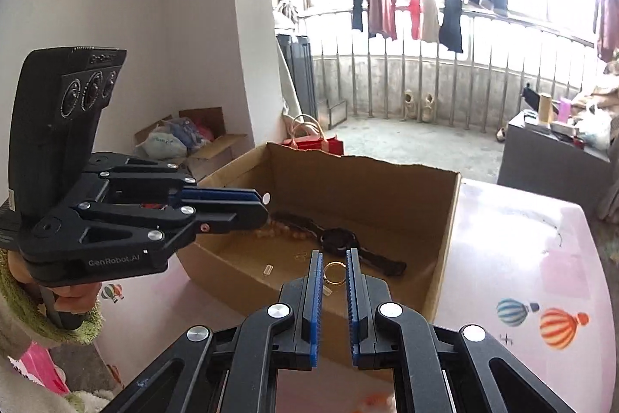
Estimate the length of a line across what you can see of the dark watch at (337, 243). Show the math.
Physical size ≈ 3.7 cm
Endpoints: (333, 255), (343, 228)
Size in pixels = √((343 − 333)² + (255 − 228)²) = 29 px
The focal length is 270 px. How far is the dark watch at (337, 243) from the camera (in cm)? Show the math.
Distance = focal length × physical size ÷ size in pixels = 270 × 3.7 ÷ 29 = 34.4 cm
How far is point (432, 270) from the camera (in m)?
0.29
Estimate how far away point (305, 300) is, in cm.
8.5
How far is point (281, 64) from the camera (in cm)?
125.0
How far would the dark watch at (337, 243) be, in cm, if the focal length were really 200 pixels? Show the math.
Distance = focal length × physical size ÷ size in pixels = 200 × 3.7 ÷ 29 = 25.5 cm
